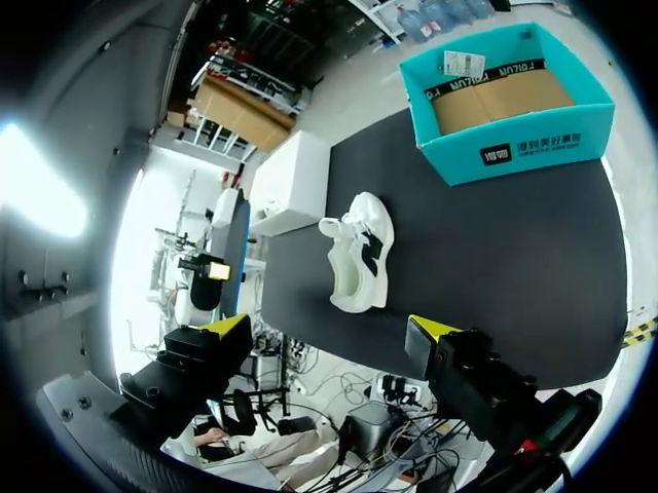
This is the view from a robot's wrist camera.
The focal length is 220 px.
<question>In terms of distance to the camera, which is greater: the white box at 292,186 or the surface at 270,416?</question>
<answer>the surface at 270,416</answer>
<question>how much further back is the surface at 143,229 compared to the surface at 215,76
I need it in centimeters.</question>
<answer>roughly 119 centimetres</answer>
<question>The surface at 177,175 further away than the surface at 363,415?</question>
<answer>yes</answer>
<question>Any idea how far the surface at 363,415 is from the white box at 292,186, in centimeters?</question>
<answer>roughly 116 centimetres</answer>
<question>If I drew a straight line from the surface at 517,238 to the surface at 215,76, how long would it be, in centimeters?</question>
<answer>roughly 373 centimetres</answer>
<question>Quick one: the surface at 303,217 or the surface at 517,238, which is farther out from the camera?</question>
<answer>the surface at 303,217</answer>
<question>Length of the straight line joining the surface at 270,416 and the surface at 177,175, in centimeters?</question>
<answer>roughly 505 centimetres</answer>
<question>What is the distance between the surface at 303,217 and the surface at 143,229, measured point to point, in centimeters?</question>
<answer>roughly 477 centimetres</answer>
